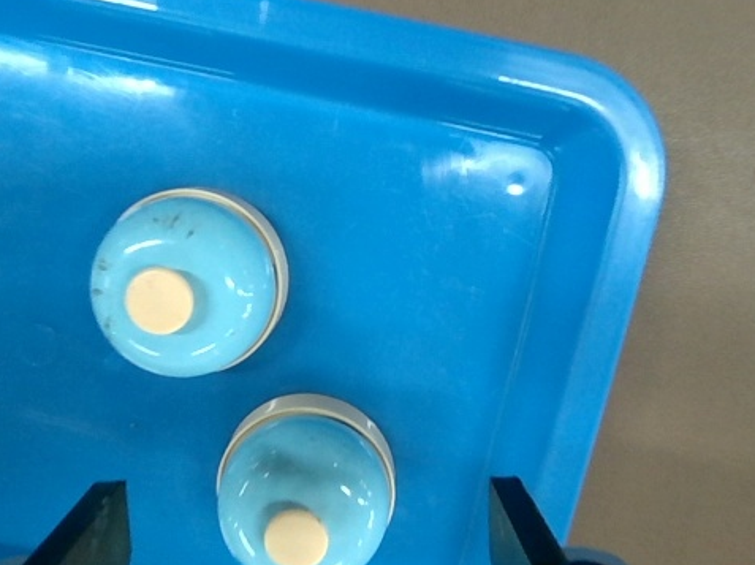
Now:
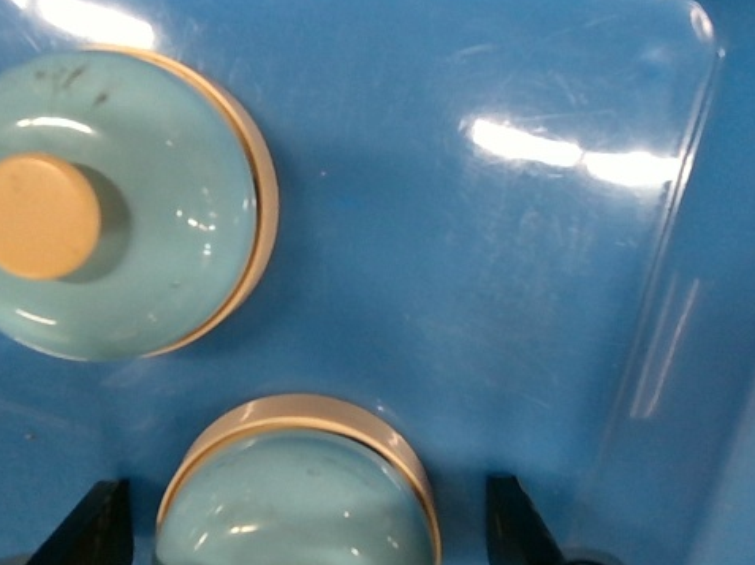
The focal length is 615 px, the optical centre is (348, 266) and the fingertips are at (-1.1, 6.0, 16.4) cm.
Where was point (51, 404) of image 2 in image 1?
[149, 403]
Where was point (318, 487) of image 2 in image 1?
[315, 447]
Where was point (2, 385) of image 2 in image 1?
[116, 393]
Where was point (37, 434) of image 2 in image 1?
[138, 423]
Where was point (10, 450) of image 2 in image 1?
[120, 434]
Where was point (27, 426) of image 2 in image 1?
[132, 418]
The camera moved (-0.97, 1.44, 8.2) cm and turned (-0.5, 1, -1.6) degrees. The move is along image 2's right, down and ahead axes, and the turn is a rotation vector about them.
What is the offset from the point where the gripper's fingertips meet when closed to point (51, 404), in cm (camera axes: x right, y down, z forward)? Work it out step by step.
In image 1: (149, 403)
Lens distortion: small
Corrected for the turn = (149, 403) rotated by (0.5, -1, 1.6) degrees = (134, 392)
Disparity in x = 134 - 51 = 83 px
Pixels from centre = 134 - 348 = -214 px
Depth = (focal length · move right - pixels from centre · move ahead) / disparity = (615 · (-0.97) - (-214) · 8.2) / 83 = (-596.55 - (-1754.8)) / 83 = 1158.25 / 83 = 14.0 cm
Right of the camera = (x - centre x) · depth / focal length = (51 - 348) · 14.0 / 615 = -6.8 cm
Down from the camera = (y - centre y) · depth / focal length = (404 - 266) · 14.0 / 615 = 3.1 cm
From the fingertips = (right, down, depth) - fingertips = (-6.8, 3.1, 14.0) - (-1.1, 6.0, 16.4) = (-5.7, -2.9, -2.4) cm
Between the fingers? no
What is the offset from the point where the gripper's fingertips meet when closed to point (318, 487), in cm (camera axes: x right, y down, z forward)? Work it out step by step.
In image 1: (315, 447)
Lens distortion: small
Corrected for the turn = (315, 447) rotated by (0.5, -1, 1.6) degrees = (299, 440)
Disparity in y = 440 - 487 = -47 px
Pixels from centre = 440 - 266 = 174 px
Depth = (focal length · move down - pixels from centre · move ahead) / disparity = (615 · 1.44 - 174 · 8.2) / (-47) = (885.6 - 1426.8) / (-47) = -541.2 / (-47) = 11.5 cm
Right of the camera = (x - centre x) · depth / focal length = (318 - 348) · 11.5 / 615 = -0.6 cm
Down from the camera = (y - centre y) · depth / focal length = (487 - 266) · 11.5 / 615 = 4.1 cm
From the fingertips = (right, down, depth) - fingertips = (-0.6, 4.1, 11.5) - (-1.1, 6.0, 16.4) = (0.5, -1.9, -4.9) cm
Between the fingers? no
